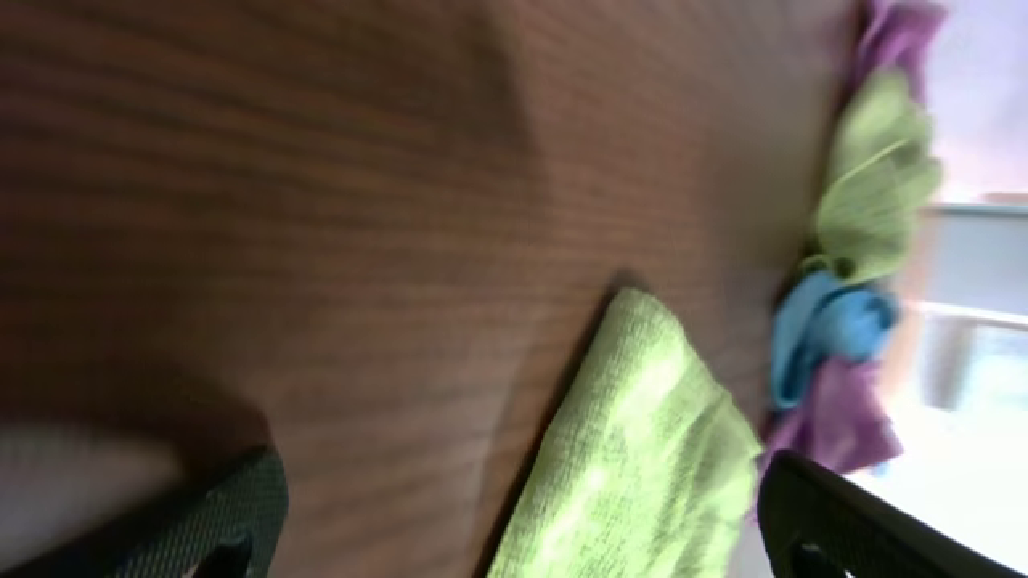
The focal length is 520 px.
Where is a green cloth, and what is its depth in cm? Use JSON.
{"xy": [884, 167], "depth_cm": 40.9}
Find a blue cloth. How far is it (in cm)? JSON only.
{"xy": [837, 318], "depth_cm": 43.7}
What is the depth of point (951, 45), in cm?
61.5
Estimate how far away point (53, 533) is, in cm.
7.6
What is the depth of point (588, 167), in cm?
16.5
